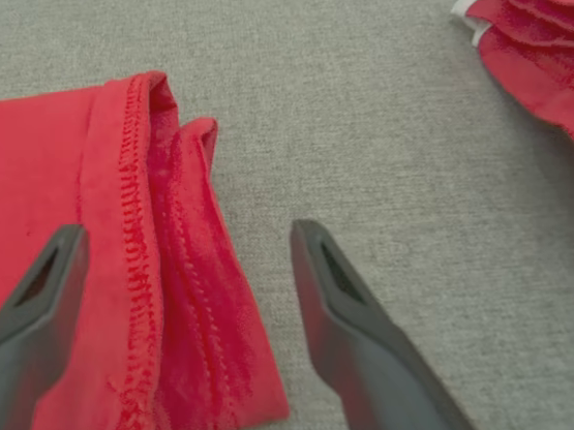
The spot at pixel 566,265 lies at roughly 160 millimetres from the camera.
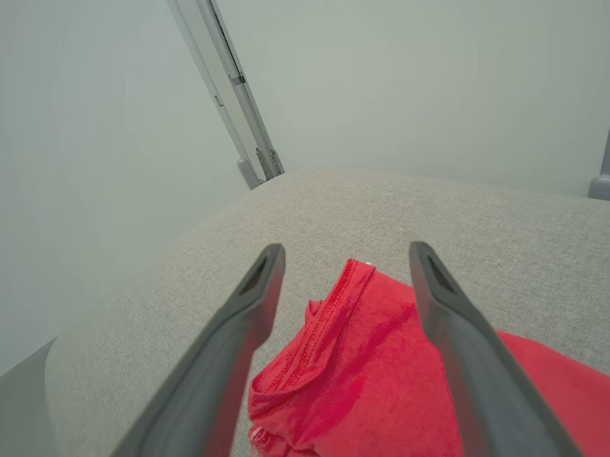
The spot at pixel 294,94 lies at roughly 918 millimetres from the camera.
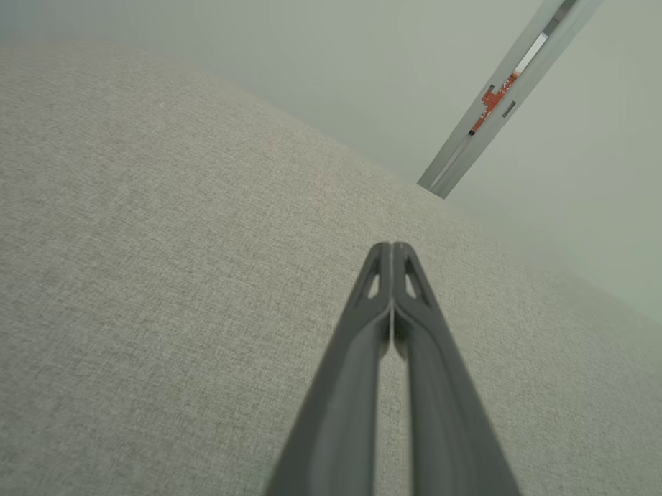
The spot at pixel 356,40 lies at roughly 643 millimetres from the camera.
